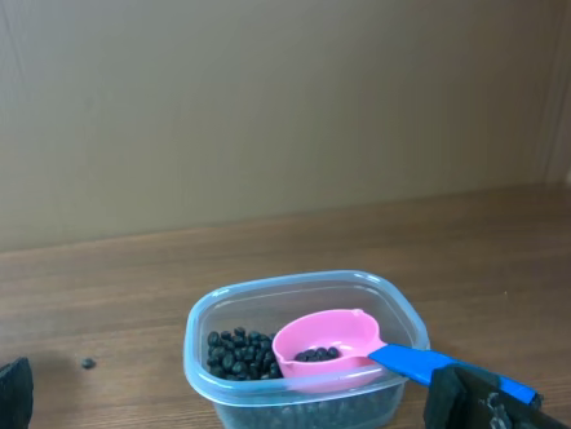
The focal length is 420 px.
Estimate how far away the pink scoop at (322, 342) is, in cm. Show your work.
Actual size ~ 7.7 cm
Endpoints: (273, 350), (379, 333)
Apparent size = sqrt((379 - 273)**2 + (350 - 333)**2) = 107 px
Depth = focal length * actual size / apparent size = 420 * 7.7 / 107 = 30.2 cm
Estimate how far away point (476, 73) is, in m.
0.56
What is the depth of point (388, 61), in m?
0.55
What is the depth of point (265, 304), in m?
0.34
